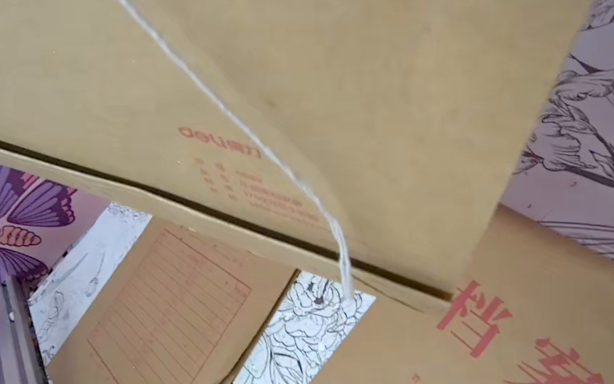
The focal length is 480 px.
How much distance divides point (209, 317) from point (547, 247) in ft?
0.930

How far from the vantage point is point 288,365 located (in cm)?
36.8

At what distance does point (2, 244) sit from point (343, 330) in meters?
0.551

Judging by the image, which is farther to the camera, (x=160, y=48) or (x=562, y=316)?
(x=562, y=316)

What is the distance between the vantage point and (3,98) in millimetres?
210

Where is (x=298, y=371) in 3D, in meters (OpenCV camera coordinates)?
(-0.007, 0.126, 0.361)

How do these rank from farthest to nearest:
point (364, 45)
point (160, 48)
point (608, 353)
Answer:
point (608, 353)
point (160, 48)
point (364, 45)

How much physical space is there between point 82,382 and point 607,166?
0.495 meters

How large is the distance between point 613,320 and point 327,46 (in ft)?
0.837

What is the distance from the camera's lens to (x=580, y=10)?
7.4 cm

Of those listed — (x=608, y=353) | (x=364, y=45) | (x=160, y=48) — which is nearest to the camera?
(x=364, y=45)

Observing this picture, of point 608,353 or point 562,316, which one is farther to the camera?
point 562,316

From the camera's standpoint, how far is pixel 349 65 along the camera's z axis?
0.107 m

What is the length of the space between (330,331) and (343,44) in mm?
293

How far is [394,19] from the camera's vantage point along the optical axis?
3.63 inches

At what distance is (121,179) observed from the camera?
23.3 centimetres

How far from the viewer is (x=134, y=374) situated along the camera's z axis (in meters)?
0.449

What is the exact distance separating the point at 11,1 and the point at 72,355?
45.7 centimetres

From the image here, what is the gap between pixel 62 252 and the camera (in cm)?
72.0

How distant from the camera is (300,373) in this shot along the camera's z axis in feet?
1.177

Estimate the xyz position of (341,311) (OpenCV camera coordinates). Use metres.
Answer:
(0.026, 0.085, 0.368)

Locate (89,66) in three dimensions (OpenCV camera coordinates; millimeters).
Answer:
(-74, -40, 161)

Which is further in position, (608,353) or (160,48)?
(608,353)
